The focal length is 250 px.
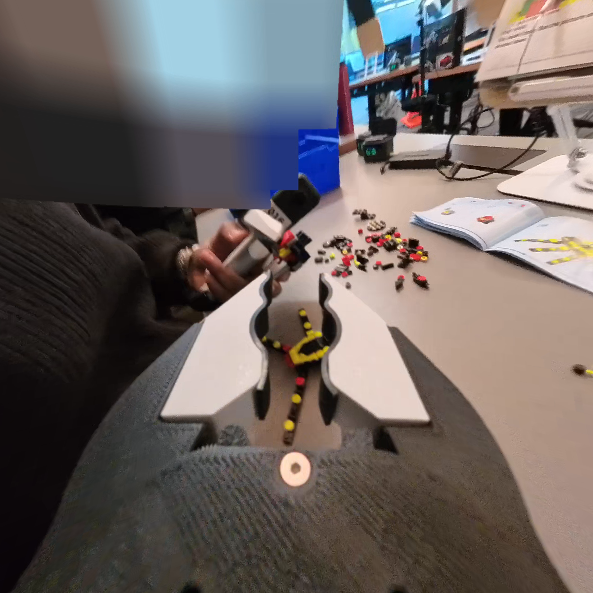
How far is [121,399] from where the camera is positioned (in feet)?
0.221

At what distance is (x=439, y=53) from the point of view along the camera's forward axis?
1.657 metres

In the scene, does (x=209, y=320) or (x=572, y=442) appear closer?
(x=209, y=320)

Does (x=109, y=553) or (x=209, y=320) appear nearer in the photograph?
(x=109, y=553)

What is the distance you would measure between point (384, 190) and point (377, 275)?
0.300 metres

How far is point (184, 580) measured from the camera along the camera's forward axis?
3.8cm

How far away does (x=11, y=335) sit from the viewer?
0.441 ft

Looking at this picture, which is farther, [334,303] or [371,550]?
[334,303]

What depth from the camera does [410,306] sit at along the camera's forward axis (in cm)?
29.0

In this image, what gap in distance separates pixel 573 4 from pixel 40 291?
1.867 ft

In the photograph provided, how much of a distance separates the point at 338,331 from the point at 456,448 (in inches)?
1.89

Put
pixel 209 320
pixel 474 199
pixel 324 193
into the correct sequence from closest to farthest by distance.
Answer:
pixel 209 320 → pixel 474 199 → pixel 324 193

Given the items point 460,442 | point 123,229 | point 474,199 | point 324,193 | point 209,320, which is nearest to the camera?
point 460,442

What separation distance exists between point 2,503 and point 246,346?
0.163m

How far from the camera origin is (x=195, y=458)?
5.1 centimetres

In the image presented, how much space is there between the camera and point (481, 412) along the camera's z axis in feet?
0.626

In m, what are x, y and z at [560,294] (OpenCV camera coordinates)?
(0.261, -0.003, 0.246)

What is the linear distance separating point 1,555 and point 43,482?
35 mm

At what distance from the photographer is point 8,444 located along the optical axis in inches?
4.95

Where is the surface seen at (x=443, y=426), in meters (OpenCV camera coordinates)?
(0.036, 0.032, 0.061)

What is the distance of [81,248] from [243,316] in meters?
0.163

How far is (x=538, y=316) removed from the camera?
0.235 m

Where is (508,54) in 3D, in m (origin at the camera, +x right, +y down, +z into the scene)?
(0.279, -0.319, 0.329)
